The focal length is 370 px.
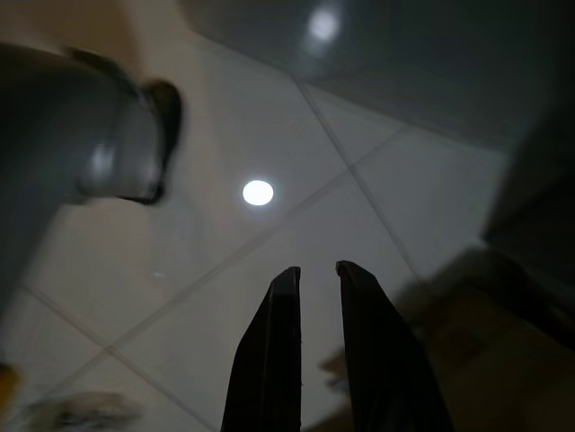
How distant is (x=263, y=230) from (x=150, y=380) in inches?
13.69

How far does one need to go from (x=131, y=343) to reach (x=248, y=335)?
0.633 metres

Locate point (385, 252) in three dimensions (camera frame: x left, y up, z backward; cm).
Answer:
(-17.3, -7.2, -64.1)

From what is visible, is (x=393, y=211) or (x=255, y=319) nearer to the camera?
(x=255, y=319)

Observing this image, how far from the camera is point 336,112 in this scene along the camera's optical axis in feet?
1.750

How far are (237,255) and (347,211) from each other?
0.191 meters

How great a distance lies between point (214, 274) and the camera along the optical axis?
23.34 inches

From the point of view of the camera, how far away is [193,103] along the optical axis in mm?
499

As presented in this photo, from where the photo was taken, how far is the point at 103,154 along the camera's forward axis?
0.188m

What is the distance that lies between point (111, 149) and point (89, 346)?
554 mm

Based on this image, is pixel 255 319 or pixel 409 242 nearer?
pixel 255 319

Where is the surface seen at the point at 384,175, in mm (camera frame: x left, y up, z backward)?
(-153, 56, -579)

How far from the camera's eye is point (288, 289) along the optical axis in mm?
90

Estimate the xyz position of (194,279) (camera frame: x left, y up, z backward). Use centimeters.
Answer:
(15.1, -11.1, -59.2)

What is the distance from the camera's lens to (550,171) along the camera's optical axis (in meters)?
0.748

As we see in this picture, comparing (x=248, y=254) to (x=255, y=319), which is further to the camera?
(x=248, y=254)

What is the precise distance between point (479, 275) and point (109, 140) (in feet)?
2.487

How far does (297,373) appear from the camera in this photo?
0.242ft

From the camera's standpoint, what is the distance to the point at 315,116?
532mm

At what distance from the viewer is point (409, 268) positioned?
0.675 meters
